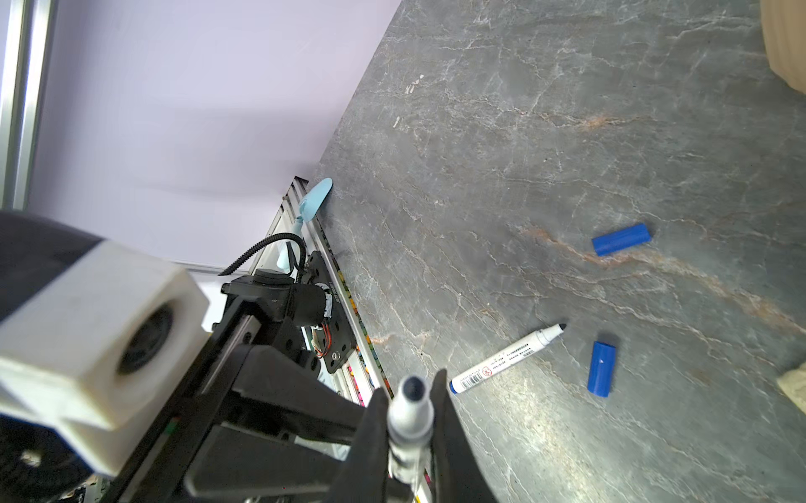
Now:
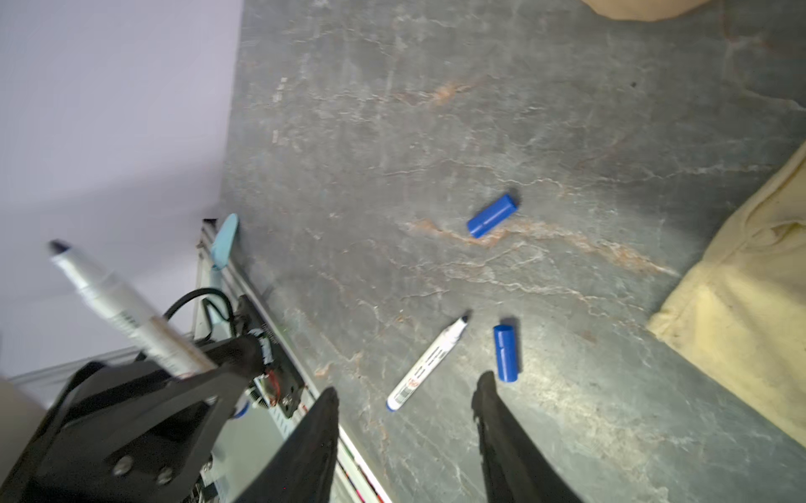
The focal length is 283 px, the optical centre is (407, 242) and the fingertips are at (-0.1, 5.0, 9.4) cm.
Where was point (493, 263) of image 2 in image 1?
[606, 283]
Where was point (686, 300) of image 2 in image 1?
out of view
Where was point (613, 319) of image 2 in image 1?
[734, 366]
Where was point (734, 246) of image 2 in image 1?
out of view
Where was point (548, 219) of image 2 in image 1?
[681, 257]
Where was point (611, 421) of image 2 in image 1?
[708, 465]
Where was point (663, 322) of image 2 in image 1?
[802, 379]
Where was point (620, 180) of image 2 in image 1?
[776, 239]
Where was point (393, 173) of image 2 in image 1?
[516, 180]
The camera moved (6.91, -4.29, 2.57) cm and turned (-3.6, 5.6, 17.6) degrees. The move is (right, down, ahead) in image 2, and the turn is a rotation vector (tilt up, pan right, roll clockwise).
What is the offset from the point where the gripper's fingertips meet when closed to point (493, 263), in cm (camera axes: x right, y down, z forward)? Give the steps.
Same point in image 1: (606, 283)
Lens distortion: small
With the camera's turn undone = (606, 283) rotated by (3.6, -5.6, -17.6) degrees = (568, 209)
Parallax in x = 568 − 493 = 75 px
Pixels from centre = 568 − 407 = 161 px
Depth = (focal length × move right − pixels from centre × move ahead) / parallax = (283 × 6.91 − 161 × 2.57) / 75 = (1955.53 − 413.77) / 75 = 1541.76 / 75 = 20.6 cm
Right of the camera ≈ 6.2 cm
Down from the camera ≈ 1.4 cm
Offset = (right, down, depth) − fingertips = (6.2, 1.4, 20.6) − (-0.1, 5.0, 9.4) = (6.3, -3.6, 11.2) cm
If I closed now, would that point be between the fingertips? no
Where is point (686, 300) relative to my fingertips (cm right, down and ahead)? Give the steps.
Same point in image 1: out of view, so can't triangulate
Depth ≈ 13.6 cm
Right of the camera = (x − centre x) × depth / focal length = (686 − 407) × 13.6 / 283 = 13.4 cm
Down from the camera = (y − centre y) × depth / focal length = (300 − 242) × 13.6 / 283 = 2.8 cm
Offset = (right, down, depth) − fingertips = (13.4, 2.8, 13.6) − (-0.1, 5.0, 9.4) = (13.5, -2.2, 4.2) cm
If I closed now, would that point be between the fingertips? no
